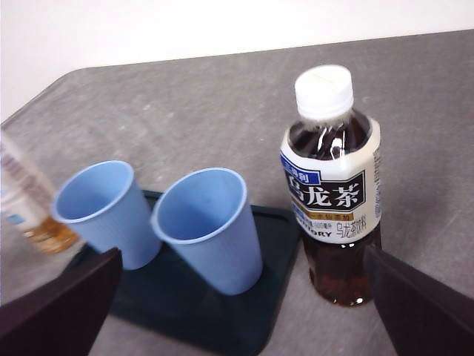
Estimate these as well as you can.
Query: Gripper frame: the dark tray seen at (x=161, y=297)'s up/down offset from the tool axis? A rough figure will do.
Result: 169 millimeters down
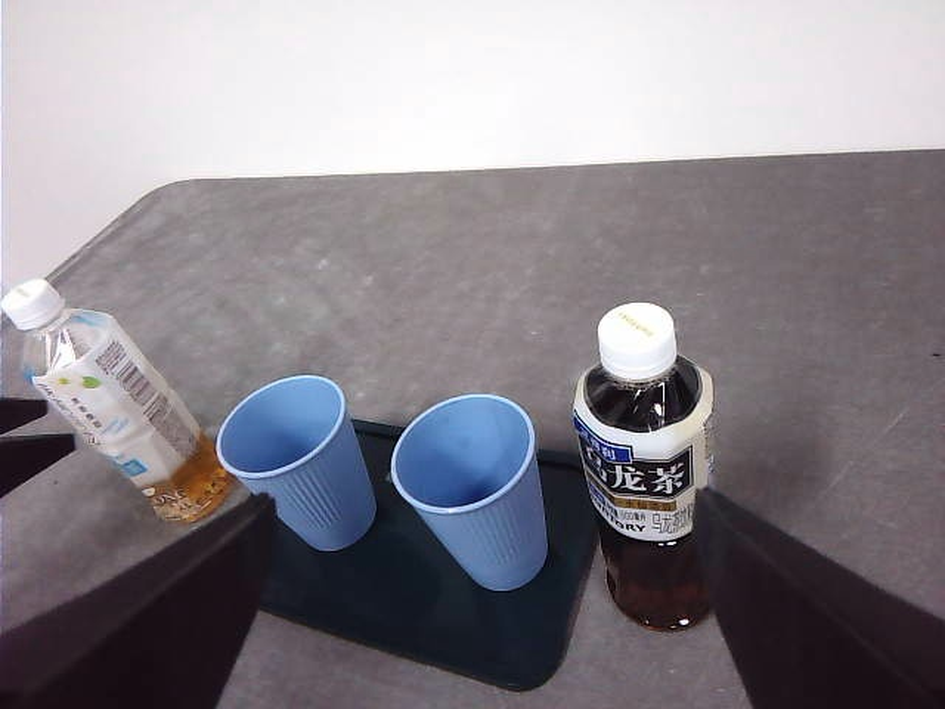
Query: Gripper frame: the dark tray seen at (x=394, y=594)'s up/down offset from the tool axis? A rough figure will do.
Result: 229 millimeters down
